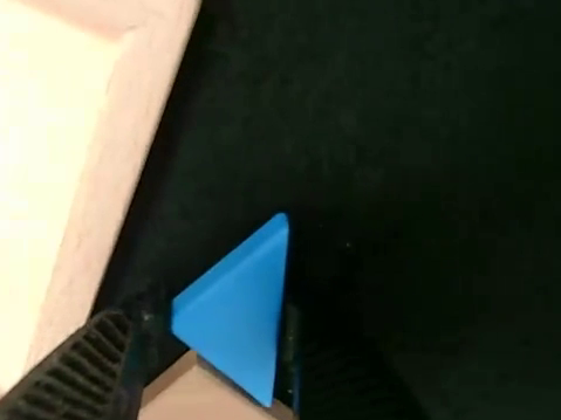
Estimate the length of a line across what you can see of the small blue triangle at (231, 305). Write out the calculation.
Actual size ≈ 2.4 cm
Opposite edges: (173, 300), (281, 310)
Apparent size = sqrt((281 - 173)^2 + (310 - 300)^2) = 108 px
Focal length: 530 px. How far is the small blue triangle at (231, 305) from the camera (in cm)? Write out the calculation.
Distance from the camera = focal length * actual size / apparent size = 530 * 2.4 / 108 = 11.8 cm
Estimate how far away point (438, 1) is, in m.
0.089
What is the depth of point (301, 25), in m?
0.091
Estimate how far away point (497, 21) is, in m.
0.090
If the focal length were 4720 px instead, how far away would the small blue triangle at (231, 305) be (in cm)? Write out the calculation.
Distance from the camera = focal length * actual size / apparent size = 4720 * 2.4 / 108 = 104.9 cm
